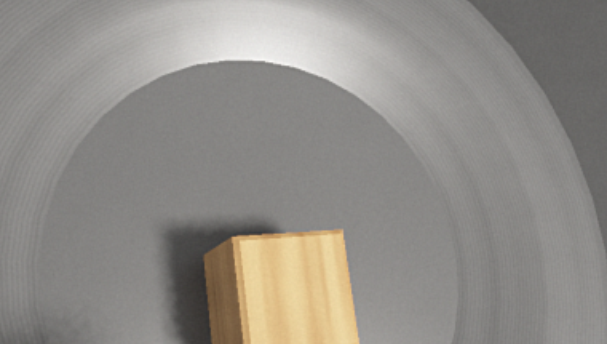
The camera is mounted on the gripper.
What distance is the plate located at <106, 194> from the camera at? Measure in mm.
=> 197 millimetres.
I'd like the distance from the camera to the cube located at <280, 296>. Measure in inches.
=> 6.9 inches.
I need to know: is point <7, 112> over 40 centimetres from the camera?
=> No.
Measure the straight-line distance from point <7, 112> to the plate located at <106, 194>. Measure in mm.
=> 33 millimetres.
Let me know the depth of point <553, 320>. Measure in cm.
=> 23.0 centimetres.
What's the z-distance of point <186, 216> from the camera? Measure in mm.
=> 204 millimetres.
